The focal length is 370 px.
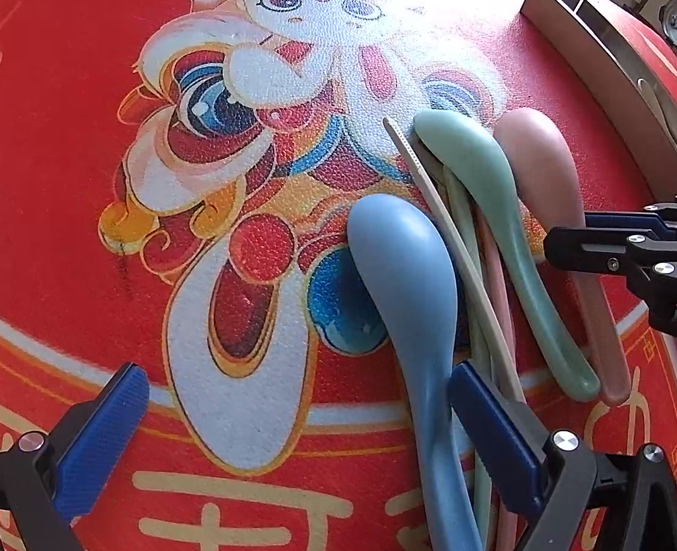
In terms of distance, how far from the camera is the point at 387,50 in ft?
0.604

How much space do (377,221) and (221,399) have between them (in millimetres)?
80

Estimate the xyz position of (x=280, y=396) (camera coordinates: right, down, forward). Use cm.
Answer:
(-1.8, 4.0, 11.7)

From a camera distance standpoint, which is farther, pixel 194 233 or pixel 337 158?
pixel 337 158

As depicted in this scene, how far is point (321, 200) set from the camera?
0.143 meters

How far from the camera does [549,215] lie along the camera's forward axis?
141 millimetres

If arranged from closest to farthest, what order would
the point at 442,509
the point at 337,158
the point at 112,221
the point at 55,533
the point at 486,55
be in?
the point at 55,533
the point at 442,509
the point at 112,221
the point at 337,158
the point at 486,55

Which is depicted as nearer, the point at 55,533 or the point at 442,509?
the point at 55,533

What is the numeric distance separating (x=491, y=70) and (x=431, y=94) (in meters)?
0.064

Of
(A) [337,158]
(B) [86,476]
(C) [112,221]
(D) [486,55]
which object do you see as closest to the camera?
(B) [86,476]

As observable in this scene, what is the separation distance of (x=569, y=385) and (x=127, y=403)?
0.163m

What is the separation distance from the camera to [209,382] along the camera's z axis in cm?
11.4

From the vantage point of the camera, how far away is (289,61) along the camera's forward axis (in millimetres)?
168

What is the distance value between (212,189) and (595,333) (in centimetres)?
17.7

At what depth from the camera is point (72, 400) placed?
10.2 centimetres

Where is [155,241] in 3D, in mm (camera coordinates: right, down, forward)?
(-68, -12, 126)

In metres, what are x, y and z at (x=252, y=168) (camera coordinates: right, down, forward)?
(-0.034, -0.044, 0.143)

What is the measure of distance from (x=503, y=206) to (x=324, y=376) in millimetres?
97

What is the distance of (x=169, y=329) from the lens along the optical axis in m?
0.117

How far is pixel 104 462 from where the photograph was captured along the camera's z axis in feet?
0.242

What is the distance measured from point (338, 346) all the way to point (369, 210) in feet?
0.161

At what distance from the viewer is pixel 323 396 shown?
0.119 metres

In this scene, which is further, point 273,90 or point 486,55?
point 486,55
